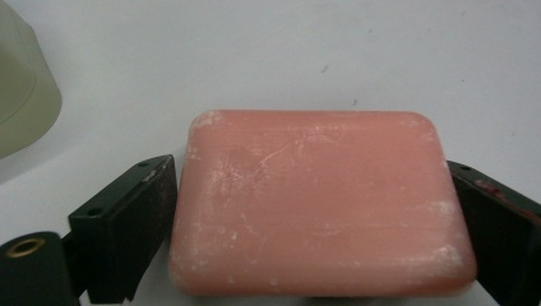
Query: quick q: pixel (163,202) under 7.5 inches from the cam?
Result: Yes
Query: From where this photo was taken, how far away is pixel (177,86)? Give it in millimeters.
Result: Roughly 123 millimeters from the viewpoint.
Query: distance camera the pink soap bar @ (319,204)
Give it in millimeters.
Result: 66 millimeters.
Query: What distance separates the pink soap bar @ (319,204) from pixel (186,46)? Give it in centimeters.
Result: Straight line: 10.7 centimeters.
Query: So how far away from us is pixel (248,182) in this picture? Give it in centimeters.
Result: Roughly 6.9 centimeters from the viewpoint.
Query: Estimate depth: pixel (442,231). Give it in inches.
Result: Approximately 2.5 inches.
